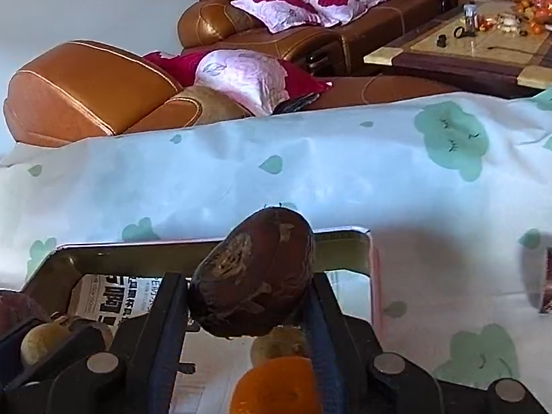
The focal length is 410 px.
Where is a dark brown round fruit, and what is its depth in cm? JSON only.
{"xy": [253, 277], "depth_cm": 10.6}
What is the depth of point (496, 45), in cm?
134.5
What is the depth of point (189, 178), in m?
0.270
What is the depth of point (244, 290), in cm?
10.5
